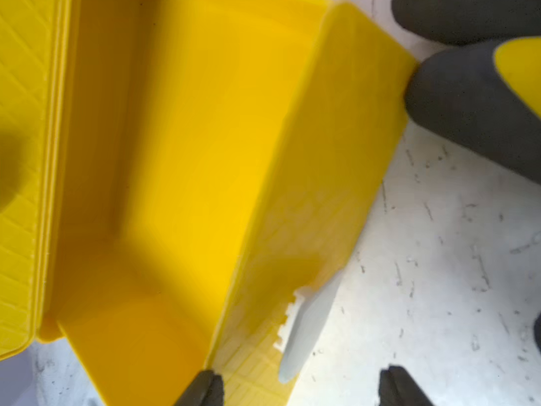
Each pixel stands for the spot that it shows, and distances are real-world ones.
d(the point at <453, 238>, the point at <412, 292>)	26 mm
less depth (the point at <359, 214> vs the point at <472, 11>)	The point at <472, 11>
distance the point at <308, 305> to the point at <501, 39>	90 mm
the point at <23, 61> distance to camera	126 mm
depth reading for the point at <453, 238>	114 mm
